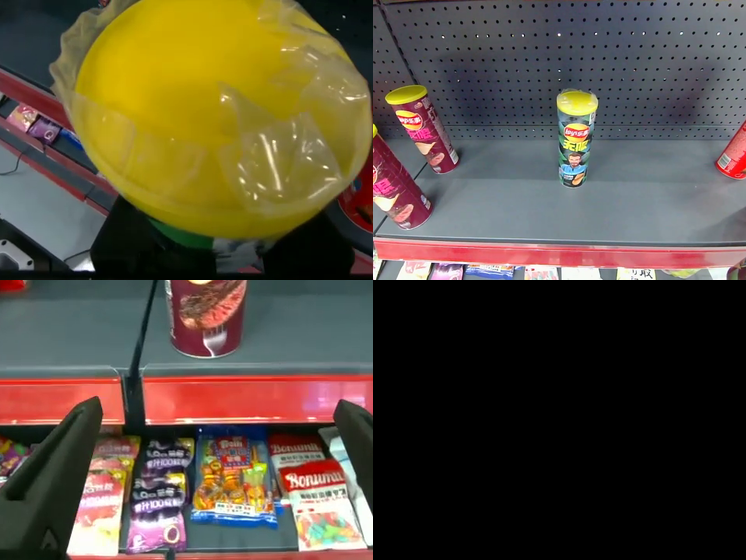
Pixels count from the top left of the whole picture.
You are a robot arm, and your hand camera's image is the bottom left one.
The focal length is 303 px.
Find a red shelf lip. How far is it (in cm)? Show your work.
Pixel: (290, 398)
Edge pixels: (317, 375), (318, 422)
Span in the image = √((318 - 317)² + (422 - 375)²) = 47 px
Physical span ≈ 4.0 cm
Depth = focal length · physical span / span in the image = 303 · 4.0 / 47 = 25.8 cm
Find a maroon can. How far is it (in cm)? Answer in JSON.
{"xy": [206, 297], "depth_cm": 22.1}
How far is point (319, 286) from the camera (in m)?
0.355
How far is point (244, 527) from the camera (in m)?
0.567
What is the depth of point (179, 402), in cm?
25.0
